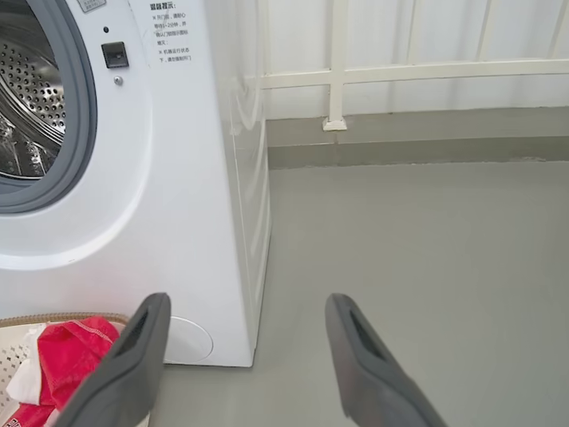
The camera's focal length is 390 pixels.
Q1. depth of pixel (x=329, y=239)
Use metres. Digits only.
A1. 0.942

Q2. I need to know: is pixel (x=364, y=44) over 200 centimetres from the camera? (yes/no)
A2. No.

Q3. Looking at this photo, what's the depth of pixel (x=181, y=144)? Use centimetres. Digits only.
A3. 40.6

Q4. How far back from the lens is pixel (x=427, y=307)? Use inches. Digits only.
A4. 29.1

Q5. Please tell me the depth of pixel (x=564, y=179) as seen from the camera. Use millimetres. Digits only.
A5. 1150

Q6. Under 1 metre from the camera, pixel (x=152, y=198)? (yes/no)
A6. Yes.

